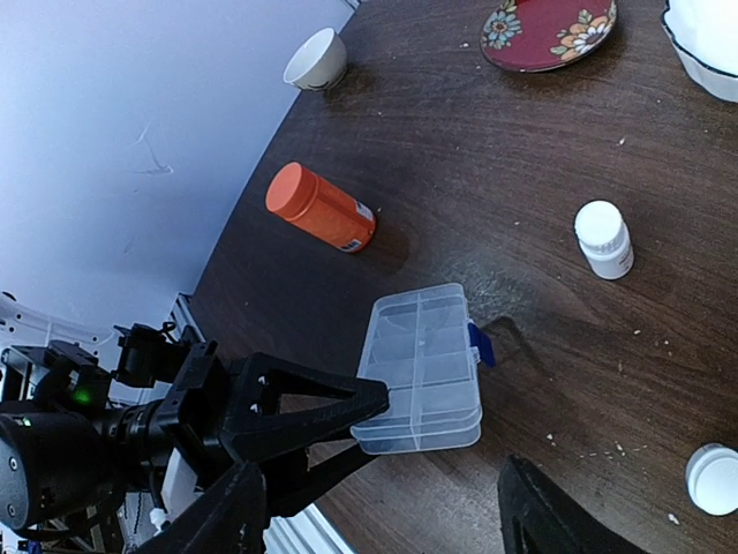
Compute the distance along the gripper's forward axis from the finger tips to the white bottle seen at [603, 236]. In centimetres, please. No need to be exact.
Still 13 cm.
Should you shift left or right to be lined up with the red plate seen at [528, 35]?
Going by the photo, right.
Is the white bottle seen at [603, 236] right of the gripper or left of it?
The answer is right.
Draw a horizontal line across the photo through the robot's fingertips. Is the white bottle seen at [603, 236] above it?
Yes.
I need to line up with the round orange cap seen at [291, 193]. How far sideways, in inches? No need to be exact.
3 in left, approximately.
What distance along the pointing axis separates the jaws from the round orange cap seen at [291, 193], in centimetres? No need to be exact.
The round orange cap seen at [291, 193] is 27 cm ahead.
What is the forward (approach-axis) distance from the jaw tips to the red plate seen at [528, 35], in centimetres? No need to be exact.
Estimated 36 cm.
